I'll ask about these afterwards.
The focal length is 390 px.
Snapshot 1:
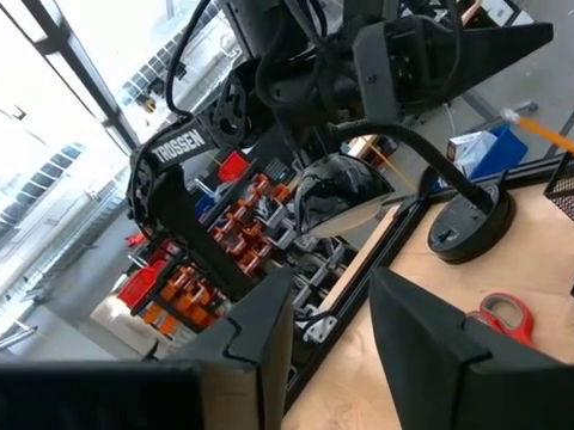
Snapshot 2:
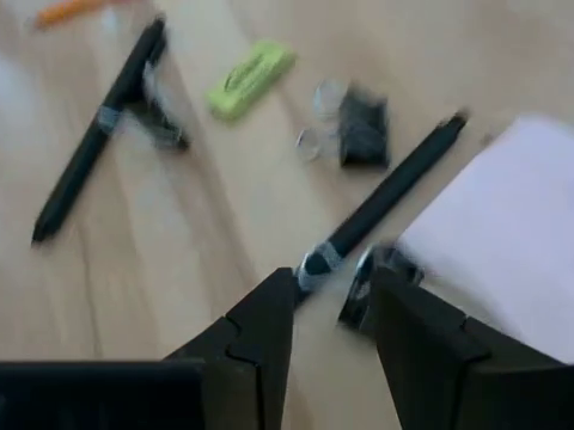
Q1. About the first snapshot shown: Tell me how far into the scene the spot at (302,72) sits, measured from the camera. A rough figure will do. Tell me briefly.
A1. Maybe 0.3 m.

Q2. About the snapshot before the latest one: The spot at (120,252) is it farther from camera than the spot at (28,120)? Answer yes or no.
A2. Yes

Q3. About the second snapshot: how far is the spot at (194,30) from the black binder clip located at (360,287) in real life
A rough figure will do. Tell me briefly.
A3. That's roughly 0.2 m.

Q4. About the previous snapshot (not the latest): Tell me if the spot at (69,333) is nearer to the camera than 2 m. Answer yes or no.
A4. No

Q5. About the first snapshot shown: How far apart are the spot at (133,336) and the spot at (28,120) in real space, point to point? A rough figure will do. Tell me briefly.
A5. 2.5 m

